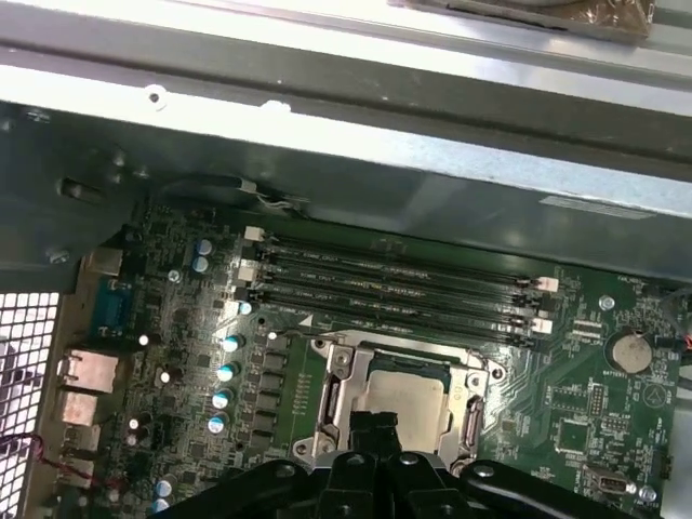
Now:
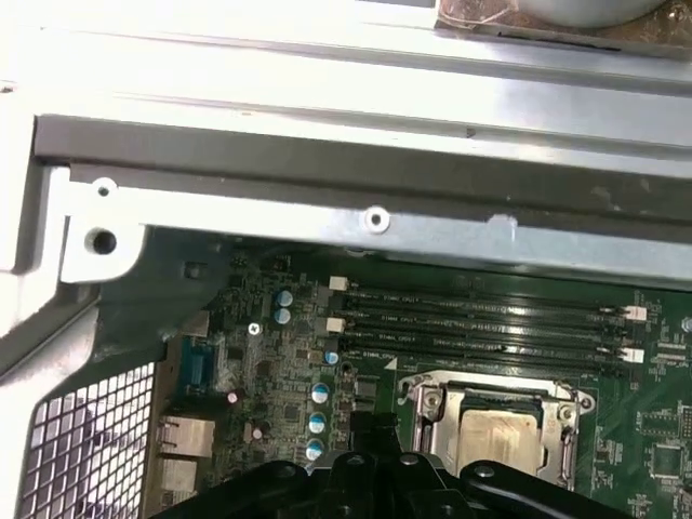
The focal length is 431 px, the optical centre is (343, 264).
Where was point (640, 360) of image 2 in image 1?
[548, 330]
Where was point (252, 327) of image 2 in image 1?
[172, 274]
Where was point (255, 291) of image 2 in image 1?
[179, 239]
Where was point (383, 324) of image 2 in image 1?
[301, 281]
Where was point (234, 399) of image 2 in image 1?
[145, 342]
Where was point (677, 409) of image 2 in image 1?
[587, 386]
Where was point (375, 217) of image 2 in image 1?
[153, 96]
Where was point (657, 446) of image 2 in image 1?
[565, 420]
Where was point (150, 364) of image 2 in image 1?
[54, 294]
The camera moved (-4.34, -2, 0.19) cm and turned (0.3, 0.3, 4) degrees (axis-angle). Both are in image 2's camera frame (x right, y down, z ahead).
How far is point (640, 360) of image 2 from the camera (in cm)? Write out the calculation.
Match in image 1: (548, 330)
Lens distortion: small
Corrected for the turn = (548, 330) rotated by (-0.3, -0.3, -4) degrees = (550, 318)
Parallax in x = 550 - 640 = -90 px
Pixels from centre = 550 - 343 = 207 px
Depth = (focal length · move right - pixels from centre · move ahead) / parallax = (431 · (-4.34) - 207 · 0.19) / (-90) = (-1870.54 - 39.33) / (-90) = -1909.87 / (-90) = 21.2 cm
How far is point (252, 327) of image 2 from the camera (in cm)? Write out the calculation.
Match in image 1: (172, 274)
Lens distortion: small
Corrected for the turn = (172, 274) rotated by (-0.3, -0.3, -4) degrees = (171, 288)
Parallax in x = 171 - 252 = -81 px
Pixels from centre = 171 - 343 = -172 px
Depth = (focal length · move right - pixels from centre · move ahead) / parallax = (431 · (-4.34) - (-172) · 0.19) / (-81) = (-1870.54 - (-32.68)) / (-81) = -1837.86 / (-81) = 22.7 cm
